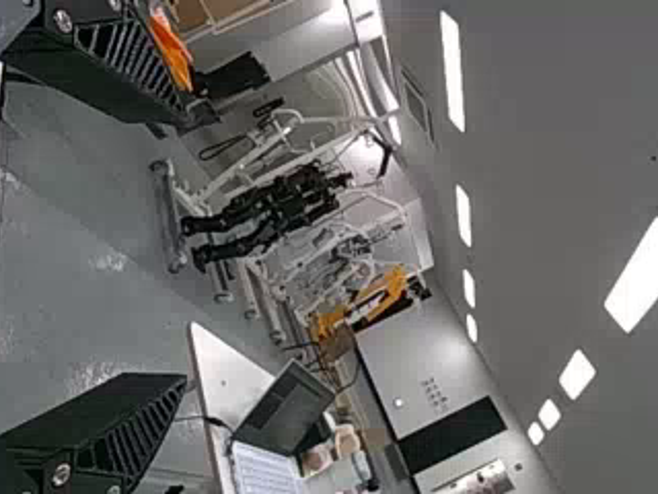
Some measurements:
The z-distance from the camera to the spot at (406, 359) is 7653 millimetres.
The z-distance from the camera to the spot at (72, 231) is 2211 millimetres.
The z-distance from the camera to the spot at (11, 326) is 1621 millimetres.
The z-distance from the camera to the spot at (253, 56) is 5227 millimetres.
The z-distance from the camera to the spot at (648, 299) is 2687 millimetres.
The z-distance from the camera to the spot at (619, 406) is 3978 millimetres.
